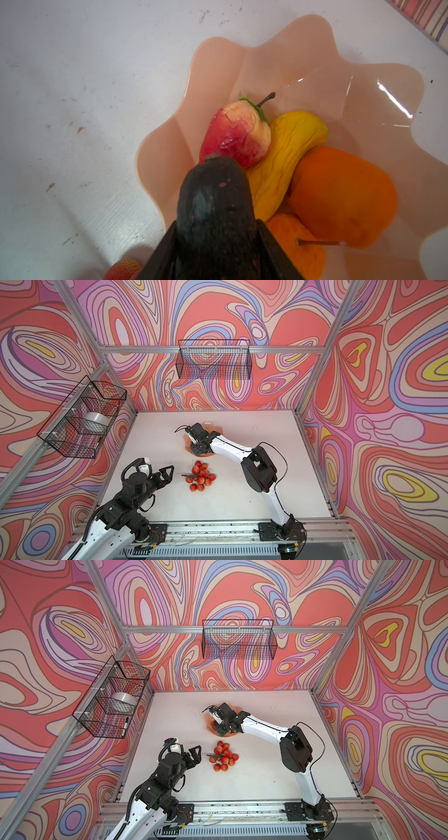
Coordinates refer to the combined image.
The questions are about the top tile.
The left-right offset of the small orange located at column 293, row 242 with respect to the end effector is 6 centimeters to the right.
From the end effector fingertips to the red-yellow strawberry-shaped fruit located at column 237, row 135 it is 6 centimeters.
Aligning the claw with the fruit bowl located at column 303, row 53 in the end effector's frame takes 8 centimeters to the right and 9 centimeters up.
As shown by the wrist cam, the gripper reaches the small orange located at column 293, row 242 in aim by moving down.
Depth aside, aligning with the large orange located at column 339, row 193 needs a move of 9 centimeters to the right and 0 centimeters up.
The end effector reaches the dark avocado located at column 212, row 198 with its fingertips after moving 0 centimeters to the left, 3 centimeters up and 1 centimeter back.
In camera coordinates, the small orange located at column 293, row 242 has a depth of 12 centimeters.
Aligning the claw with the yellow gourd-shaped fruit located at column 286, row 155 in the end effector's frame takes 6 centimeters to the right and 1 centimeter up.
